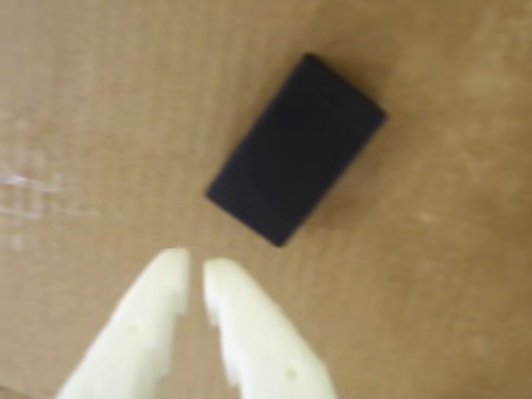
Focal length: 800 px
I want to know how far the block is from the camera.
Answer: Roughly 0.179 m from the viewpoint.
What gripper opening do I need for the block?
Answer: Somewhere near 0.022 m.
